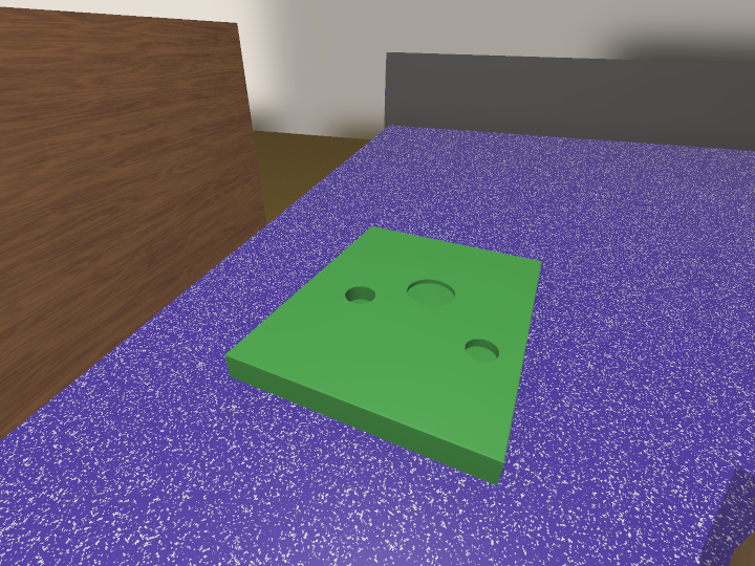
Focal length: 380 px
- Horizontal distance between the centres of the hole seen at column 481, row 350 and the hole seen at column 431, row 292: 60 mm
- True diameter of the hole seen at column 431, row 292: 32 mm
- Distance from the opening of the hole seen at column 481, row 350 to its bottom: 6 mm
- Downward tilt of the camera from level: 33 degrees
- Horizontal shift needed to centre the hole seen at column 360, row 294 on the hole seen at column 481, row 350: 85 mm
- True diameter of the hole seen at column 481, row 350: 18 mm
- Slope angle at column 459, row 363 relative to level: 0 degrees
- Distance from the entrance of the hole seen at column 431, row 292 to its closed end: 3 mm
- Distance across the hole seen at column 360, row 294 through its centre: 20 mm
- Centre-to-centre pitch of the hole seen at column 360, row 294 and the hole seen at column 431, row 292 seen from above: 47 mm
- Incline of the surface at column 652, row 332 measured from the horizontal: 0 degrees
